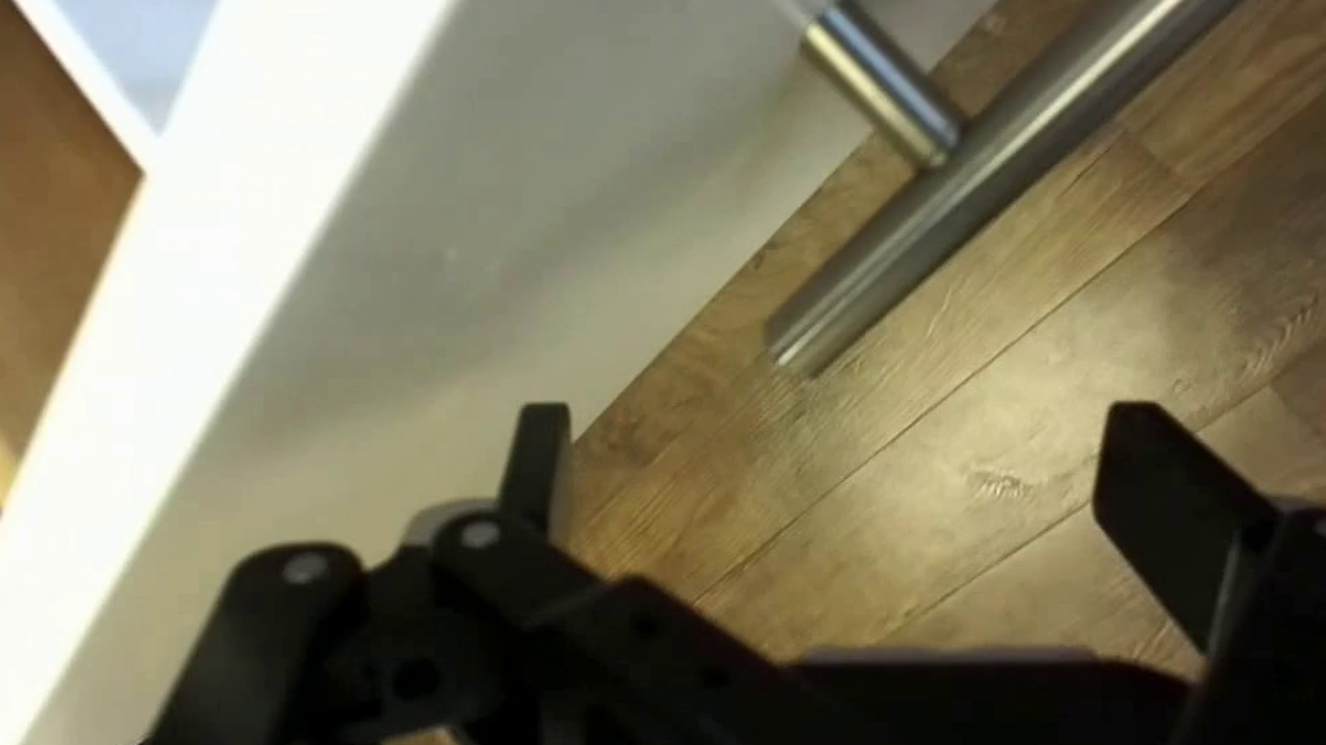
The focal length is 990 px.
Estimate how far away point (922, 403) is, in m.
1.077
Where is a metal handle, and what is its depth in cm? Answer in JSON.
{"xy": [969, 203], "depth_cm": 13.6}
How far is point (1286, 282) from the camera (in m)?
0.870
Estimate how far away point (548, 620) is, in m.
0.094
